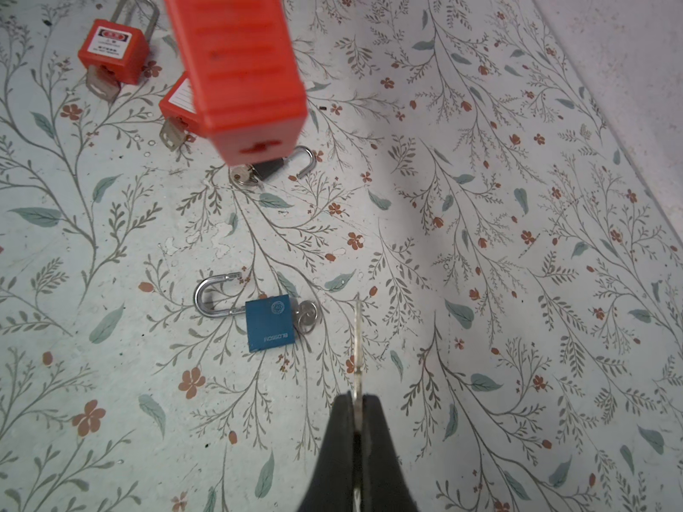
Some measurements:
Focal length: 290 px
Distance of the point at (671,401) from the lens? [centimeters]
About 29 cm.
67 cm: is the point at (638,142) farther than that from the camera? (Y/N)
N.
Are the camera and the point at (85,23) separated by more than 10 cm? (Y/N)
Y.
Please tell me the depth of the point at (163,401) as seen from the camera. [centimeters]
About 22 cm.
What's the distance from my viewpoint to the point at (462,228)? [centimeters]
About 30 cm.
